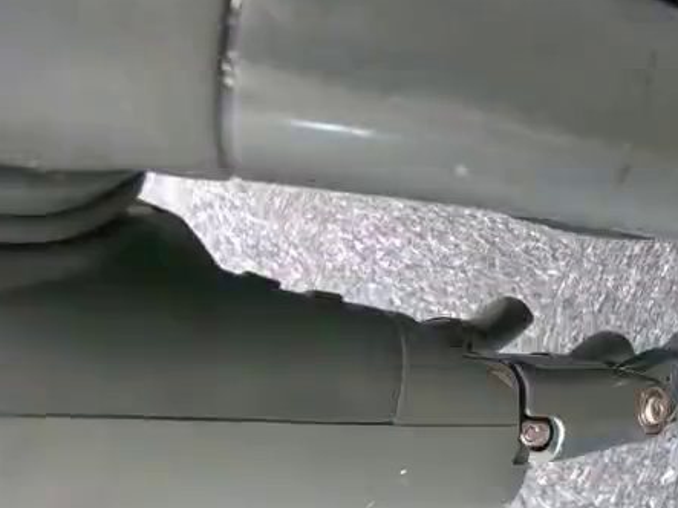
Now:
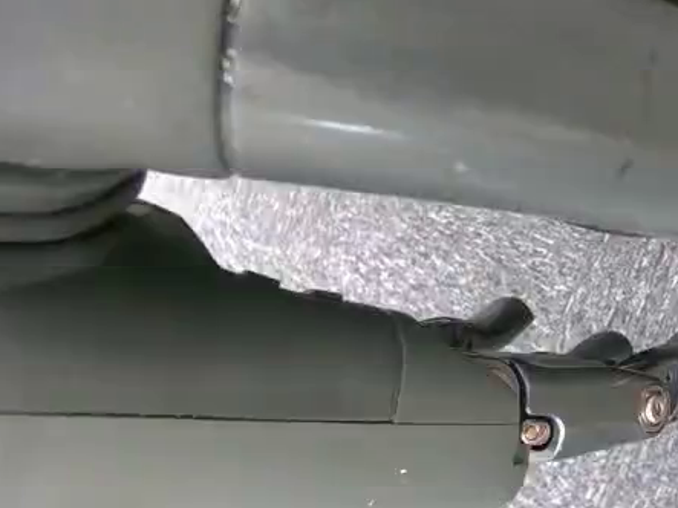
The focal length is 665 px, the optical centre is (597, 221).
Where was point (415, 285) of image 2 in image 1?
[408, 264]
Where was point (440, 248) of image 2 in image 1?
[433, 229]
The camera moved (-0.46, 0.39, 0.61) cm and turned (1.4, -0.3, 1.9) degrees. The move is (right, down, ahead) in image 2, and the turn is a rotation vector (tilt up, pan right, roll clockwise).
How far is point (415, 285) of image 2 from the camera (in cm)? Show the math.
Match in image 1: (408, 264)
Lens distortion: small
With the camera's turn undone = (408, 264) rotated by (-1.4, 0.3, -1.9) degrees = (413, 286)
Parallax in x = 413 - 415 = -2 px, too small to triangulate
Depth by eye ≈ 102.7 cm
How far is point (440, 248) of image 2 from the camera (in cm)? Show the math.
Match in image 1: (433, 229)
Lens distortion: small
With the camera's turn undone = (433, 229) rotated by (-1.4, 0.3, -1.9) degrees = (437, 251)
Parallax in x = 437 - 440 = -3 px, too small to triangulate
Depth by eye ≈ 100.4 cm
